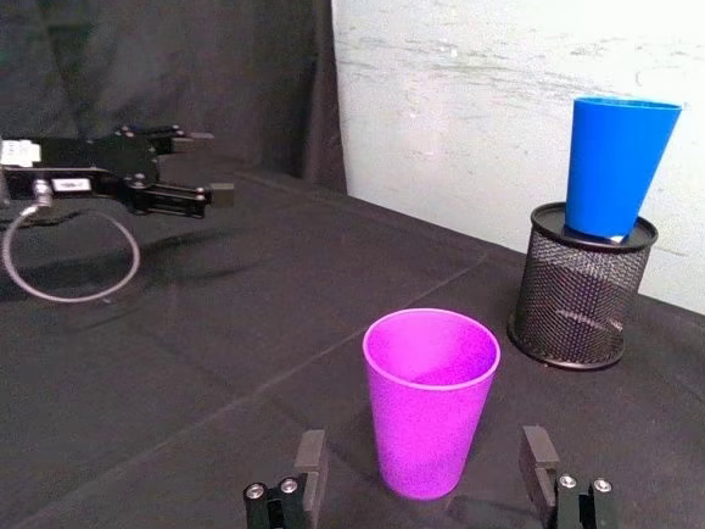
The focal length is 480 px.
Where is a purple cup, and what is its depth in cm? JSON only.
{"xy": [431, 358], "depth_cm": 26.0}
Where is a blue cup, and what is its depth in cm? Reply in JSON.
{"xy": [621, 137], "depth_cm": 28.1}
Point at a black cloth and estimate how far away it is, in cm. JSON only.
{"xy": [166, 395], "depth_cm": 30.3}
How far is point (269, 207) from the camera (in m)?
0.63
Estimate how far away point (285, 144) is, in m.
0.97
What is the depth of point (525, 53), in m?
0.72
